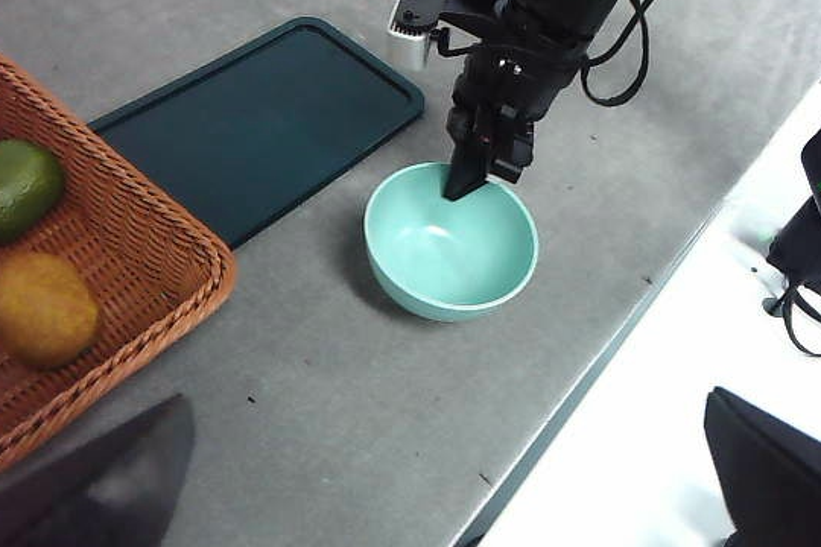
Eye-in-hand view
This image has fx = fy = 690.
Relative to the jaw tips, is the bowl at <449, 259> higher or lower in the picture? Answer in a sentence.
In the picture, the bowl at <449, 259> appears higher than the jaw tips.
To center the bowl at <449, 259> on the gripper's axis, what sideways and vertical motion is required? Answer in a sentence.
It's 4 mm to the left and 122 mm down in the gripper's frame.
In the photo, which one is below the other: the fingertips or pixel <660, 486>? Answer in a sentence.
Pixel <660, 486> appears below the fingertips in the photo.
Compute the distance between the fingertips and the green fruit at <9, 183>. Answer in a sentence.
The straight-line distance between the gripper tips and the green fruit at <9, 183> is 429 mm.
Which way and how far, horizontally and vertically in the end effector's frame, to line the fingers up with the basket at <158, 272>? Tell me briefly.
You'd move 198 mm to the left and 110 mm down.
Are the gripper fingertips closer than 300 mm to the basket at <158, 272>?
no
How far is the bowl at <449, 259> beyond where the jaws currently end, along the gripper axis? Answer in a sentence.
The fingertips would draw level with the bowl at <449, 259> after a forward move of 379 mm.
